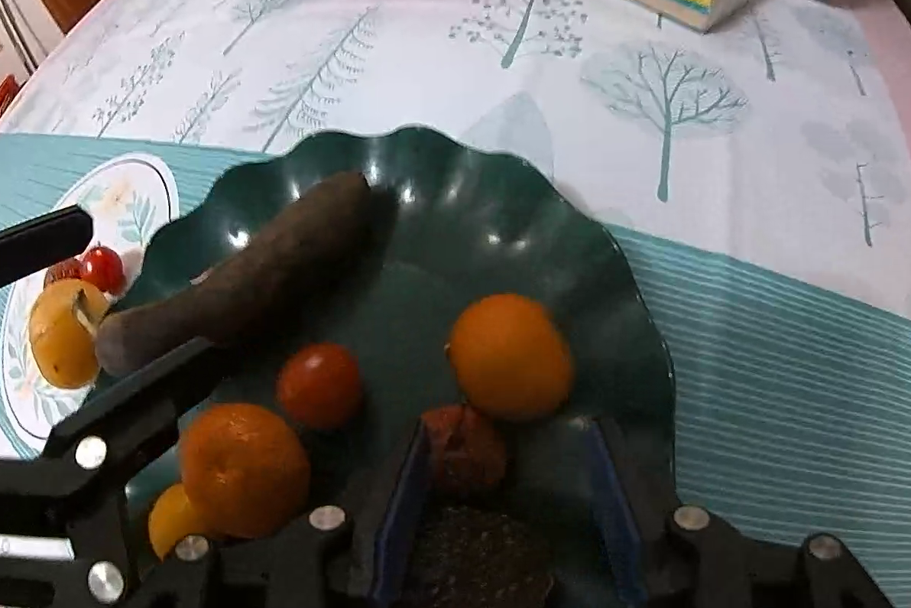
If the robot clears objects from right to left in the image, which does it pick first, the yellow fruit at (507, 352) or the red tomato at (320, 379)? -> the yellow fruit
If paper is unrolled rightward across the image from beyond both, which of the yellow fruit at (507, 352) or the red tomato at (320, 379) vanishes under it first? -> the red tomato
